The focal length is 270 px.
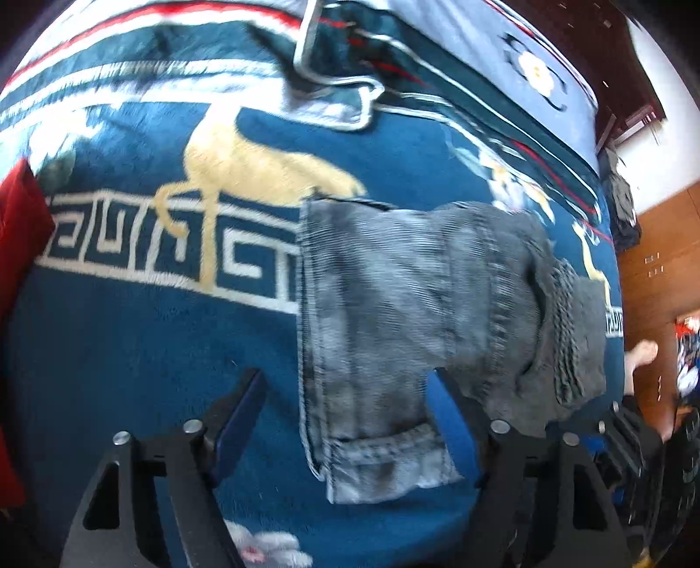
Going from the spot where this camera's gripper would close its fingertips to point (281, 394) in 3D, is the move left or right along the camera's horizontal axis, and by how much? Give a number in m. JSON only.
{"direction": "left", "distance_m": 0.035}

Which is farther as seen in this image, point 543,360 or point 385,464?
point 543,360

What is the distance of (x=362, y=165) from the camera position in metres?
0.21

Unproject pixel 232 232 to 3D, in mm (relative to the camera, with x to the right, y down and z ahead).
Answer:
(-70, -43, 154)

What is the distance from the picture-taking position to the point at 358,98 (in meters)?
0.21

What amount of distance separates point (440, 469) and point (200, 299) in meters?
0.16

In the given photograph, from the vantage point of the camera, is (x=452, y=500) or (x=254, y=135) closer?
(x=452, y=500)

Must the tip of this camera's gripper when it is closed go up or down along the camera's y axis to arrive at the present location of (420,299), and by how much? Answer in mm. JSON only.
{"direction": "up", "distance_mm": 35}

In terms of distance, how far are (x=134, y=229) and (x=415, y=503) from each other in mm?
266

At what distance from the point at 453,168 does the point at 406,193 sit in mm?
90

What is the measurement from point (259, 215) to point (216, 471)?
0.490ft

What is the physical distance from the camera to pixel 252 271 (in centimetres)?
15.2

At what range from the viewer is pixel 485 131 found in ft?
0.95

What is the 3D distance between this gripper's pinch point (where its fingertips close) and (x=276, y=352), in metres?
0.04

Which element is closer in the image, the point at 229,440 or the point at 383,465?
the point at 229,440

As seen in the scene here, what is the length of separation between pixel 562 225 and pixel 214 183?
0.49 metres

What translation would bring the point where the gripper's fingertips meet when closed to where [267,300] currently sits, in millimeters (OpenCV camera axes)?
(-45, -35, 21)

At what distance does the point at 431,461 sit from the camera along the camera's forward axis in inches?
4.74

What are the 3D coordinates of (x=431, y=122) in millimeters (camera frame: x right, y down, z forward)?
(103, -214, 258)

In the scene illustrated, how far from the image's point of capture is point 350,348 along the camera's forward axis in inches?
4.77

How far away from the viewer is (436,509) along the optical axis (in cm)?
14.8

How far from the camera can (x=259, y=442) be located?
12.8cm

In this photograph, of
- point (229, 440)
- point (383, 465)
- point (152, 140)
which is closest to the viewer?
point (229, 440)

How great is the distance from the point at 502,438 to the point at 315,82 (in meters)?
0.30

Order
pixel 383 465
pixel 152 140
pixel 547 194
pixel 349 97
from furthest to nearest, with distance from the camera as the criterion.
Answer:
1. pixel 547 194
2. pixel 349 97
3. pixel 152 140
4. pixel 383 465

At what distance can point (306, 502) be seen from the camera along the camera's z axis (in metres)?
0.12

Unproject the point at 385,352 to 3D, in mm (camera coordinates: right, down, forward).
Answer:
(19, 24, 122)
